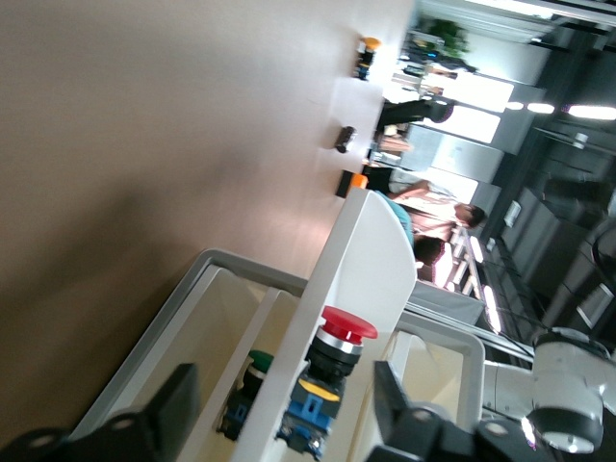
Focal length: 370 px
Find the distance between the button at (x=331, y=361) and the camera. 20.7 cm
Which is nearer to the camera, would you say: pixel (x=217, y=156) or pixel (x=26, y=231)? pixel (x=26, y=231)
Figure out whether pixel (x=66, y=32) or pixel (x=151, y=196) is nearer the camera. pixel (x=66, y=32)
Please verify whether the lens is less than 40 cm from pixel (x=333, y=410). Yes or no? yes
